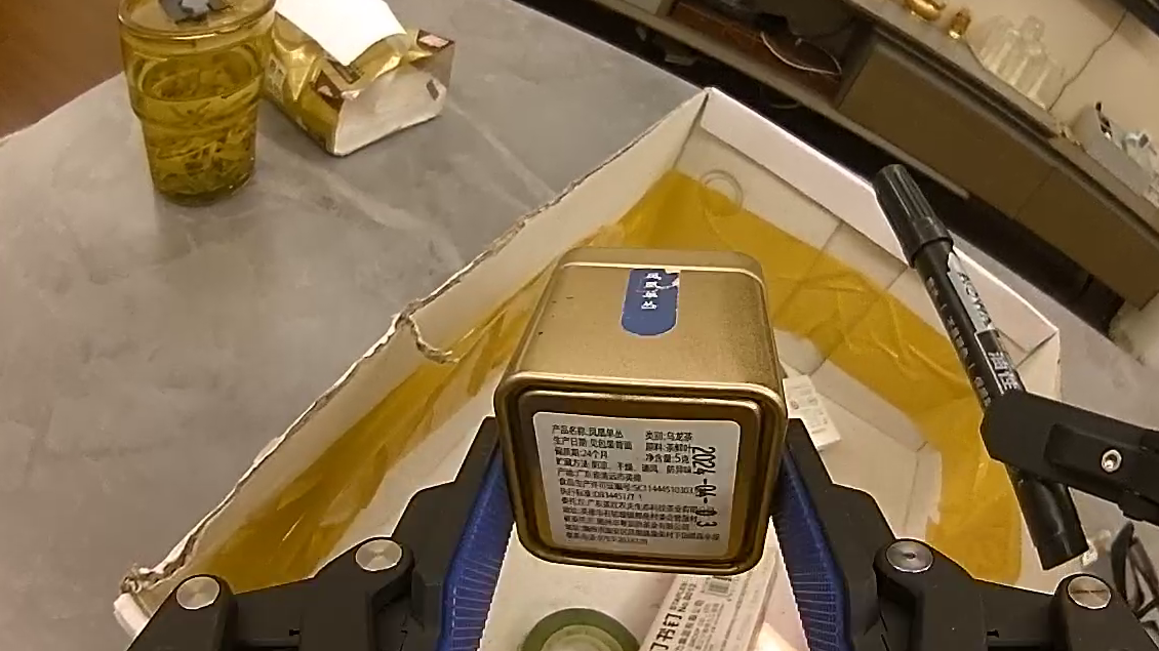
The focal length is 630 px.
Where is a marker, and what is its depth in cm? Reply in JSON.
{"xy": [965, 329], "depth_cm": 15.9}
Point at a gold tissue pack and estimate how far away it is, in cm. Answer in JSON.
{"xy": [360, 71], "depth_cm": 33.1}
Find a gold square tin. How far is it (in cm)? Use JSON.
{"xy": [646, 379], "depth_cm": 9.6}
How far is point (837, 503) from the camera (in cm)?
9.0
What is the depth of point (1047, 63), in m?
1.42
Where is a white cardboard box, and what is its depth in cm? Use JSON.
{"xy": [543, 215], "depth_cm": 18.9}
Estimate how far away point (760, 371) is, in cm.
9.8
